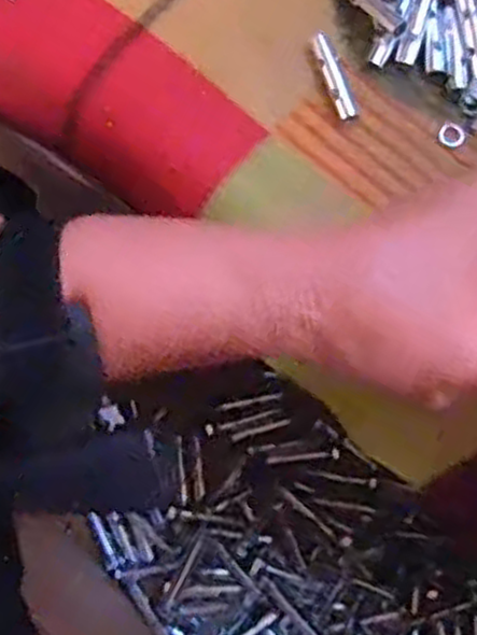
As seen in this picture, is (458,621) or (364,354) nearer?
(364,354)

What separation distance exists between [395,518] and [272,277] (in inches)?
14.95

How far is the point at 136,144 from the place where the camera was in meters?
0.382

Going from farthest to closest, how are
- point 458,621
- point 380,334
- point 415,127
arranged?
point 458,621 → point 415,127 → point 380,334

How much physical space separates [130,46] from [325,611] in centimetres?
38.6

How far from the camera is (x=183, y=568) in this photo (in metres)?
0.575

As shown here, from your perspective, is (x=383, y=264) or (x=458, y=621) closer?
(x=383, y=264)

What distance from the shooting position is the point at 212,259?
25.8 centimetres

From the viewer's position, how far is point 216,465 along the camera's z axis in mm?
605

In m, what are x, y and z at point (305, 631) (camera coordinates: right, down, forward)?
(0.046, 0.209, 0.551)

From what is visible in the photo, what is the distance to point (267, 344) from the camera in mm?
262

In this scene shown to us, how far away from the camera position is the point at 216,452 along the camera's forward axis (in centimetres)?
60.7

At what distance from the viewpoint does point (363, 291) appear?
0.832ft

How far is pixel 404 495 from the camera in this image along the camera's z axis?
1.936 ft

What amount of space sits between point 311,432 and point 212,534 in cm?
10.3

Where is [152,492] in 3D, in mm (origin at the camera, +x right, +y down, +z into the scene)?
(-63, 128, 604)

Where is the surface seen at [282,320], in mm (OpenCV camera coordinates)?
(14, 1, 257)

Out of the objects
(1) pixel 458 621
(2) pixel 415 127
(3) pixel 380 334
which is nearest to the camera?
(3) pixel 380 334

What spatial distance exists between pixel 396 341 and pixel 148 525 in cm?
39.0

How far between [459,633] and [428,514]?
3.16 inches

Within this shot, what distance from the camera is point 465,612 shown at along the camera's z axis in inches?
22.41

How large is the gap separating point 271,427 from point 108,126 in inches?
11.61
